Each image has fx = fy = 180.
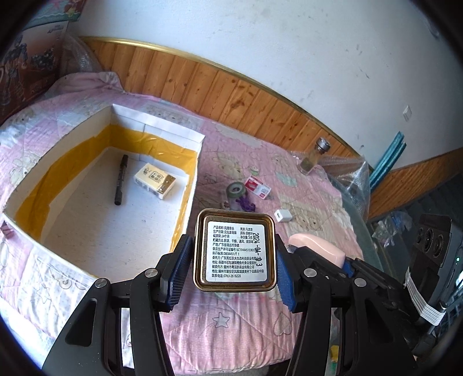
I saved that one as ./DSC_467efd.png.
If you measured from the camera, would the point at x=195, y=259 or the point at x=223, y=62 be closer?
The point at x=195, y=259.

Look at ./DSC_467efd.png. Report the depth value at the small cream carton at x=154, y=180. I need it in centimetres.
33.1 centimeters.

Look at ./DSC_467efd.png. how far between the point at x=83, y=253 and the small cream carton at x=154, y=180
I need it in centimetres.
19.7 centimeters.

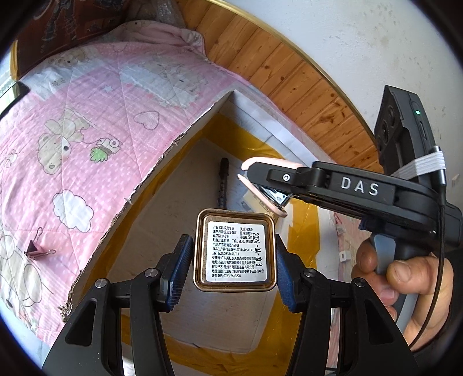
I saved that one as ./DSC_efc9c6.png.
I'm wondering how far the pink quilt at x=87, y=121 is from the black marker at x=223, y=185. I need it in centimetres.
25.6 centimeters.

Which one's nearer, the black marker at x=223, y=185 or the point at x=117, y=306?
The point at x=117, y=306.

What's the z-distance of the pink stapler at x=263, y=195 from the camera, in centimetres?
14.7 centimeters.

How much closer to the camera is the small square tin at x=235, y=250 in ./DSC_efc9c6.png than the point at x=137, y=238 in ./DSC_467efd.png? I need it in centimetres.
17.2 centimeters.

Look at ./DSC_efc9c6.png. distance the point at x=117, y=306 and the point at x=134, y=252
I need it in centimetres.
13.4 centimeters.

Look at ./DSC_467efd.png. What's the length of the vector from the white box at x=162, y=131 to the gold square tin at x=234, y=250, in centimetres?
31.6 centimeters.

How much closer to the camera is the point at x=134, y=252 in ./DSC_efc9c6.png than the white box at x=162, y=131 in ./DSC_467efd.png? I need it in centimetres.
15.1 centimeters.

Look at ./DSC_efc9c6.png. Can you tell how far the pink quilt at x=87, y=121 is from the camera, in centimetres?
20.5 centimeters.

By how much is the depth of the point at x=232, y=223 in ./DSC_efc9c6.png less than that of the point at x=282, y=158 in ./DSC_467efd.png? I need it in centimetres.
67.0 centimeters.

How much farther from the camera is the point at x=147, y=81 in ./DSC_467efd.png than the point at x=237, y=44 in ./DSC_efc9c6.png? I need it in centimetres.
12.7 centimeters.

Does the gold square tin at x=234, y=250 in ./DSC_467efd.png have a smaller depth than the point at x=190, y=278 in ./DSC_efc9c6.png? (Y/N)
Y.

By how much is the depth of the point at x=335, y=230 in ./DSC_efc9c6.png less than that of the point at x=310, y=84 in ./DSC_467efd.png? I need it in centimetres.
40.1 centimeters.

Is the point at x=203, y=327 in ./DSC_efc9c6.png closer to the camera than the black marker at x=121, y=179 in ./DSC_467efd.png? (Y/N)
Y.

